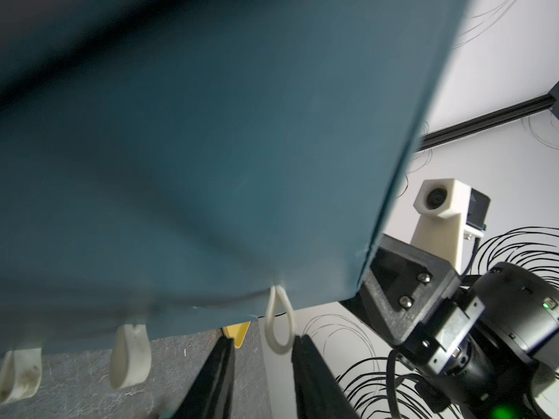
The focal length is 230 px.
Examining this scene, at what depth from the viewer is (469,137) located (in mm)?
762

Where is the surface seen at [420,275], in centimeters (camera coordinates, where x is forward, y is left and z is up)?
(17.2, -9.8, -4.3)

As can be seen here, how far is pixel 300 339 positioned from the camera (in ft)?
0.268

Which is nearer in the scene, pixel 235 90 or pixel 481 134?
pixel 235 90

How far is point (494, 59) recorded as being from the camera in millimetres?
583

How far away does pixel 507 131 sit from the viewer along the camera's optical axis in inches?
29.34

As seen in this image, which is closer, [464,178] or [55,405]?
[55,405]

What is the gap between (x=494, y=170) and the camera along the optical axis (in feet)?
2.328

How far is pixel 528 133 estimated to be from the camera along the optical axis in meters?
0.731

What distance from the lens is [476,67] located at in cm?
58.9

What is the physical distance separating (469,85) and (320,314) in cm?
67.4

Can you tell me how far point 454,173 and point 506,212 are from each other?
0.151 m

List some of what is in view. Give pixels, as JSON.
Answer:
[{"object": "drawer", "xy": [183, 163]}]

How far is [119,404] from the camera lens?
199 millimetres

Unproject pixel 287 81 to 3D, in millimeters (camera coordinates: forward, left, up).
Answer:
(37, -1, 19)

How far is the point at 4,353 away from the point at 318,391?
168 millimetres

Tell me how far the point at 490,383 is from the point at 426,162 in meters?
0.675
